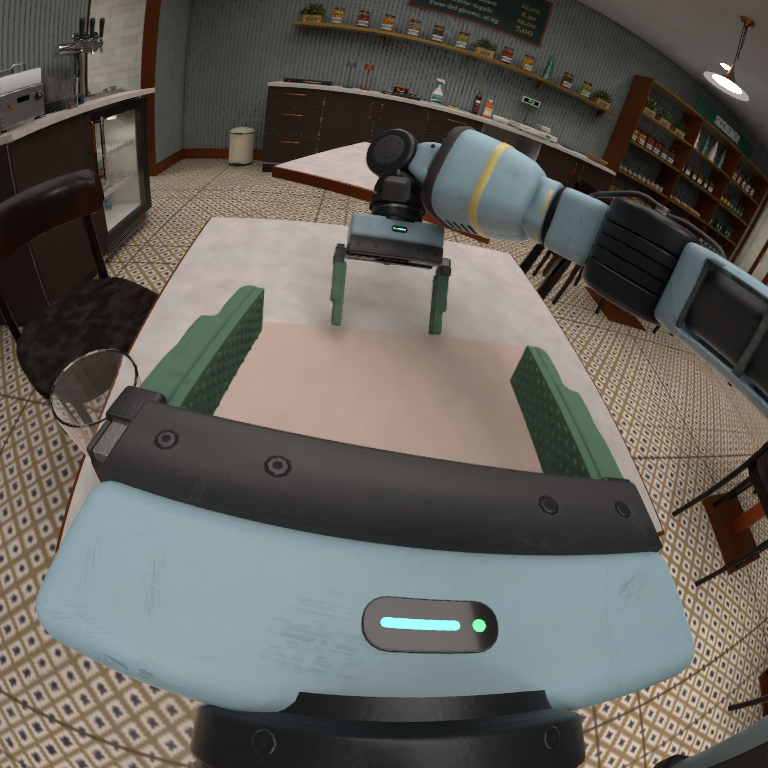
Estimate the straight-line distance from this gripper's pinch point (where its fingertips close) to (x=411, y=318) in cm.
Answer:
35.2

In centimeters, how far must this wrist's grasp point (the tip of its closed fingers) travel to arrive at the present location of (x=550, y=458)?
7.7

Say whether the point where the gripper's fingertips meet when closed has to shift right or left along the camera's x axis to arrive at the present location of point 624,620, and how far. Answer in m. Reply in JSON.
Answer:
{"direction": "right", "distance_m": 0.035}

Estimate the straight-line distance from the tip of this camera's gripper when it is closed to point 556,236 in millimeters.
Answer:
255

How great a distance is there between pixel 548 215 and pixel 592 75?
4.275 metres

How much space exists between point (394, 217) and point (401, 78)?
3595 mm

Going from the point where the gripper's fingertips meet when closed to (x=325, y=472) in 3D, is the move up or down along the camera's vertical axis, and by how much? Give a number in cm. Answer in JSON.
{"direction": "down", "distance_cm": 3.5}

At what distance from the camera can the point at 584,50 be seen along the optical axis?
232.6cm

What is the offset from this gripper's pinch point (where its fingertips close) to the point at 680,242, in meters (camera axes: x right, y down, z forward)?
(0.231, -0.093, 0.066)

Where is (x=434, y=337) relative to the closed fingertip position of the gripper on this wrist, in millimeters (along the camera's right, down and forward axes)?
(60, -40, 325)

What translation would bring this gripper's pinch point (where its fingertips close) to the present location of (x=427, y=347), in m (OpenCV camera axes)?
(0.049, -0.025, 0.308)

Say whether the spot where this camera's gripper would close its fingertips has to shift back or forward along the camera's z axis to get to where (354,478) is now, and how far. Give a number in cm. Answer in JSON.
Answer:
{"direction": "back", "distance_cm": 9.0}

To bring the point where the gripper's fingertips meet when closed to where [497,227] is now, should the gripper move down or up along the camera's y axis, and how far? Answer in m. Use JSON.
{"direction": "up", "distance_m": 0.140}

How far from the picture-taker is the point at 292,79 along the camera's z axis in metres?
2.493

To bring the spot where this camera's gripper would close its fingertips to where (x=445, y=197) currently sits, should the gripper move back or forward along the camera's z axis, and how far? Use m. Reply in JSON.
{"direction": "forward", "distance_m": 0.195}

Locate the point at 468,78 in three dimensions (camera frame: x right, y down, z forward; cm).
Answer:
(82.0, -296.6, 272.2)

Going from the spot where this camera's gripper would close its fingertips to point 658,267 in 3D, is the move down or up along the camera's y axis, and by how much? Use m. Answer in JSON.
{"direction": "up", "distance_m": 0.074}

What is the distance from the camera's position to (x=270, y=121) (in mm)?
2586

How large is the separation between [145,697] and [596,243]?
123.4cm

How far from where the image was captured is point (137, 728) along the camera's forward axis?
0.490 m
